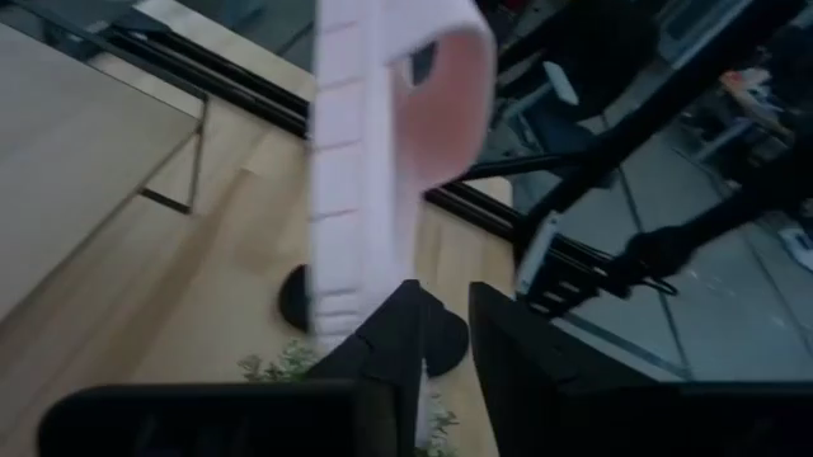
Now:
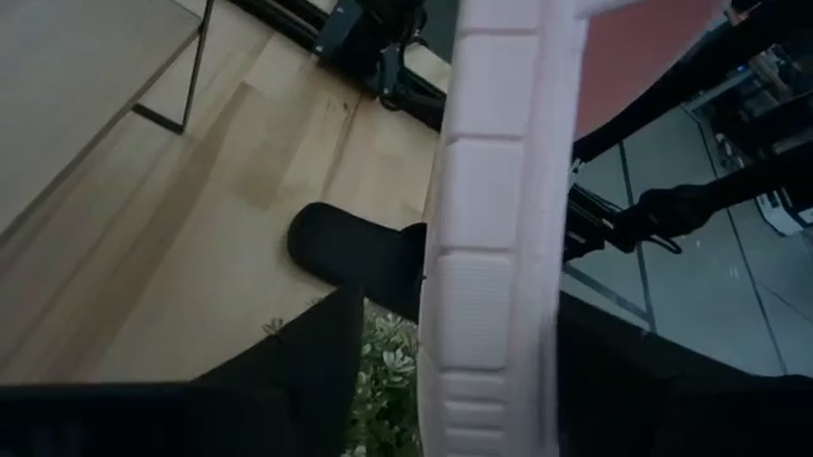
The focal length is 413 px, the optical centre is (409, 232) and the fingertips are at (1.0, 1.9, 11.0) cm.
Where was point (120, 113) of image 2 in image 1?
[129, 195]
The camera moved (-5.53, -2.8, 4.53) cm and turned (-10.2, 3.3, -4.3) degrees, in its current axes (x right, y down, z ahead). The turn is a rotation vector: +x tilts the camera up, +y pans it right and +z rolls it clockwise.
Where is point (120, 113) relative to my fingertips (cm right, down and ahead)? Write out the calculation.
In image 1: (129, 195)
Lens distortion: small
With the camera's turn undone = (129, 195) rotated by (10.2, -3.3, 4.3) degrees = (88, 92)
Disparity in x = 88 − 120 = -32 px
Pixels from centre = 88 − 409 = -321 px
Depth = (focal length × move right − pixels from centre × move ahead) / disparity = (413 × (-5.53) − (-321) × 4.53) / (-32) = (-2283.89 − (-1454.13)) / (-32) = -829.76 / (-32) = 25.9 cm
Right of the camera ≈ -18.4 cm
Down from the camera ≈ -7.6 cm
From the fingertips = (right, down, depth) − fingertips = (-18.4, -7.6, 25.9) − (1.0, 1.9, 11.0) = (-19.4, -9.5, 14.9) cm
Between the fingers? no
